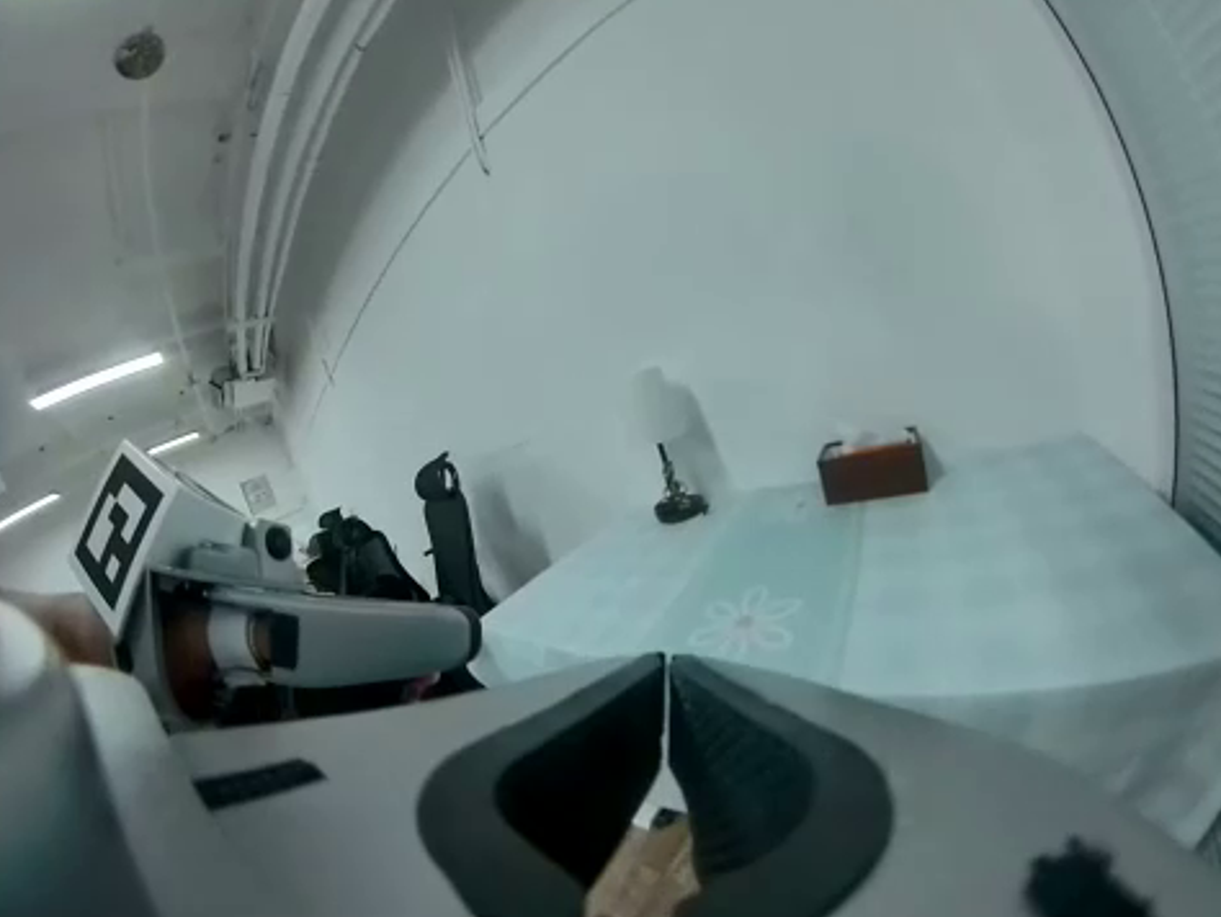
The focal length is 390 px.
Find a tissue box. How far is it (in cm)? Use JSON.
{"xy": [874, 470], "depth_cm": 68.1}
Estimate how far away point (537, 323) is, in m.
1.172
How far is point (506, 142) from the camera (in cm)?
101.0
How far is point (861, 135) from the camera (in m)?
0.608
